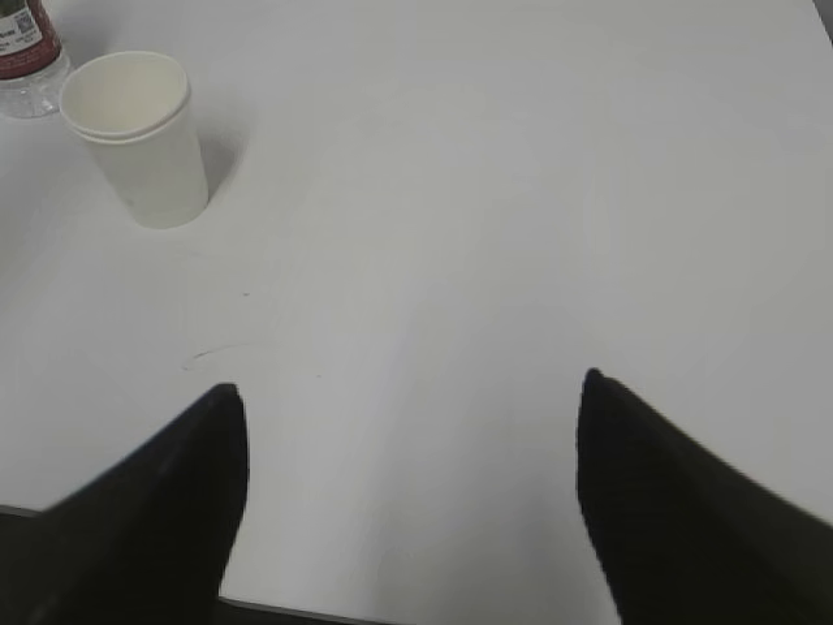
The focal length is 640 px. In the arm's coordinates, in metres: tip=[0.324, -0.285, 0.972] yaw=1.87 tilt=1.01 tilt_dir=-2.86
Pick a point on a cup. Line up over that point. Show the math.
Cup: pixel (125, 100)
Spot straight below the gripper: (396, 590)
Gap right in the image ≈ -0.162 m
Gap up in the image ≈ 0.263 m
Image right, in the arm's axes = (cos(yaw), sin(yaw)) = (cos(1.87), sin(1.87)) = (-0.295, 0.956)
Image up, in the arm's axes = (-sin(yaw), cos(yaw)) = (-0.956, -0.295)
Move = gap right × image right + gap up × image up = -0.162 × (-0.295, 0.956) + 0.263 × (-0.956, -0.295) = (-0.204, -0.232) m
Goal = tip + move = (0.324, -0.285) + (-0.204, -0.232) = (0.120, -0.517) m
Length of the move = √((-0.204)² + (-0.232)²) = 0.309 m
Lined up already (within 0.02 m)? 0.309 ≥ 0.02, so no
